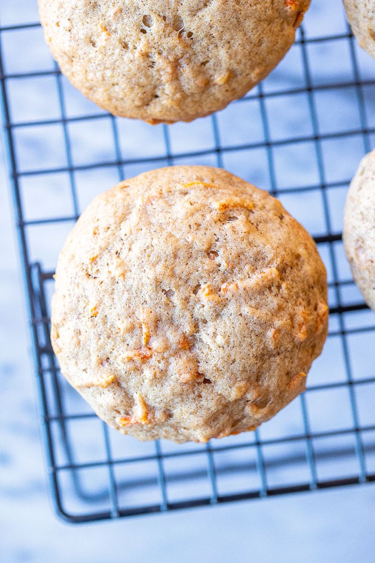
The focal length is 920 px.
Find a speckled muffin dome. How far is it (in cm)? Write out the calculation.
Location: (188, 305)
Opposite edges: (55, 353), (319, 256)
Span in pixels = sqrt((319 - 55)^2 + (353 - 256)^2) = 281 px
Real span: about 7.2 cm
Depth = focal length * real span / span in pixels = 920 * 7.2 / 281 = 23.6 cm
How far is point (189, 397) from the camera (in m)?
0.236
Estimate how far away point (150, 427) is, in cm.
24.1
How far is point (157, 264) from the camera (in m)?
0.233
